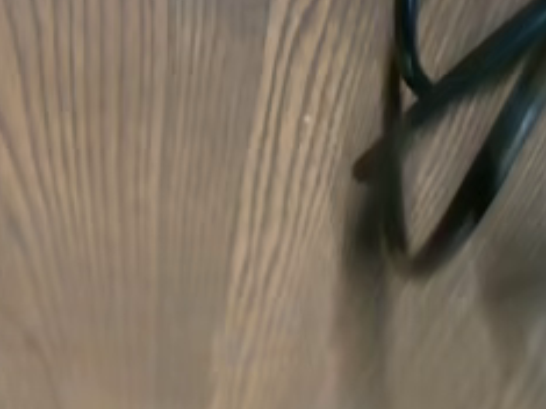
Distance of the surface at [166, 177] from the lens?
The distance between the lens and the surface at [166, 177] is 14.9 in.

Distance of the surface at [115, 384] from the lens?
The distance between the lens and the surface at [115, 384] is 20.5 in.

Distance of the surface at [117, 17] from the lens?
The distance between the lens and the surface at [117, 17] is 12.8 in.

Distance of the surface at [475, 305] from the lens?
The distance between the lens and the surface at [475, 305] is 15.1 in.

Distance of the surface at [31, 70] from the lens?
The distance between the lens and the surface at [31, 70] is 14.0 in.

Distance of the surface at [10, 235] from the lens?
The distance between the lens and the surface at [10, 235] is 17.2 in.

